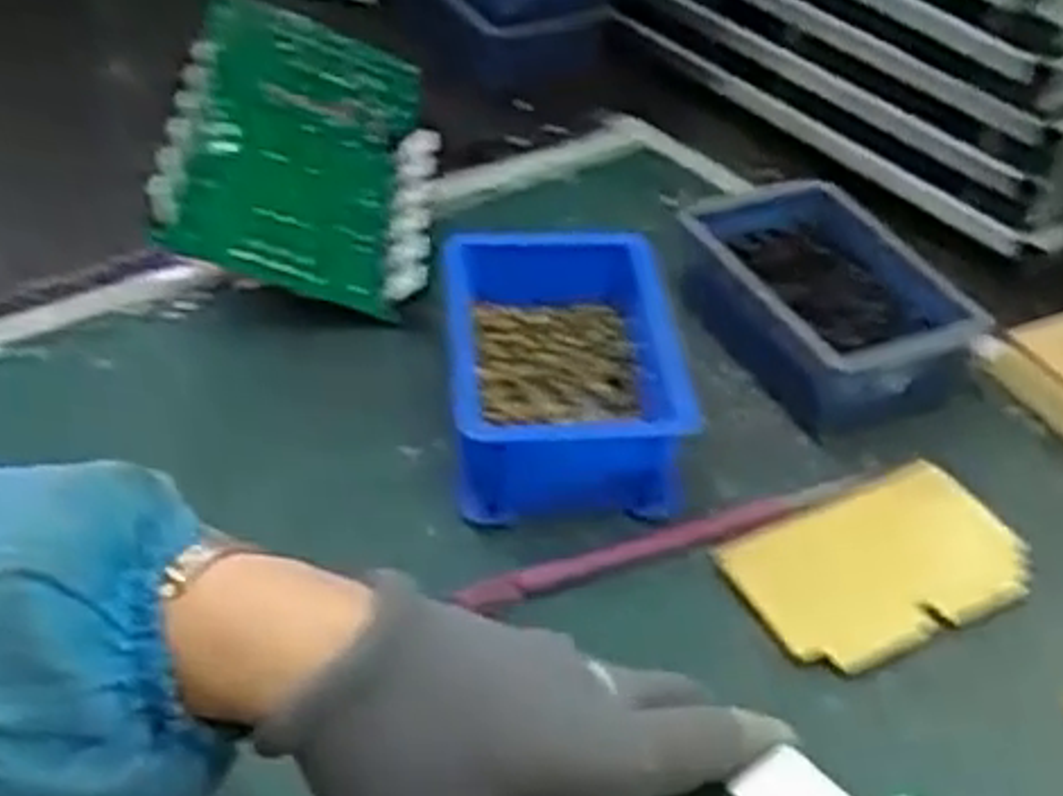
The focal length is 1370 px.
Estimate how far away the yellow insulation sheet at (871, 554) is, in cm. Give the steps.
Edge pixels: (765, 628), (1006, 524)
Actual size ≈ 11.0 cm
Apparent size = √((1006 − 765)² + (628 − 524)²) = 262 px
Distance from the camera = focal length × actual size ÷ apparent size = 1370 × 11.0 ÷ 262 = 57.5 cm
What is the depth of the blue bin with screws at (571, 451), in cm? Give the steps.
Edge pixels: (571, 232), (571, 512)
Actual size ≈ 12.6 cm
Apparent size = 512 − 232 = 280 px
Distance from the camera = focal length × actual size ÷ apparent size = 1370 × 12.6 ÷ 280 = 61.6 cm
